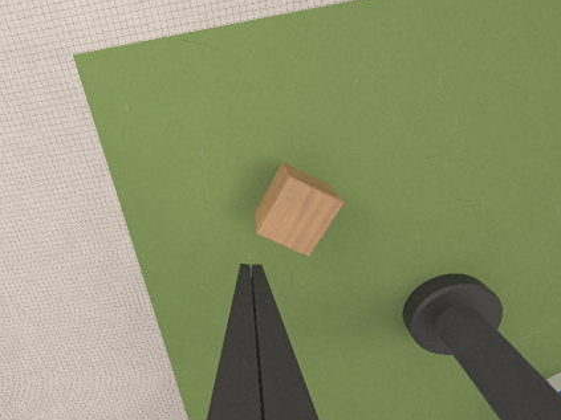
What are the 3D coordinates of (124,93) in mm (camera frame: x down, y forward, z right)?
(-98, 247, -132)

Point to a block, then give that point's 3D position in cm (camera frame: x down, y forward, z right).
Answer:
[296, 210], at (-0.1, 26.0, 1.1)

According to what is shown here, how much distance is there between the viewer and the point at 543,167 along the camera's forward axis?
0.322 meters

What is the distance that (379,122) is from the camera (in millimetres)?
286

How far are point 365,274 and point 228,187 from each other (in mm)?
168

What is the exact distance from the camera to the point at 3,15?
2.970 feet

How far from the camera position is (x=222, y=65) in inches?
9.81

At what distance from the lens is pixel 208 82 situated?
0.253 meters

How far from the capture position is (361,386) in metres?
0.415

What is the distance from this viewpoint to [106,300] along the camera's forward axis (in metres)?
1.403

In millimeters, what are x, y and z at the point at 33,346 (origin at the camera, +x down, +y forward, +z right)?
(672, 1463, -1217)

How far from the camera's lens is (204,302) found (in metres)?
0.342

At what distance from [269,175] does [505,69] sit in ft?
0.681
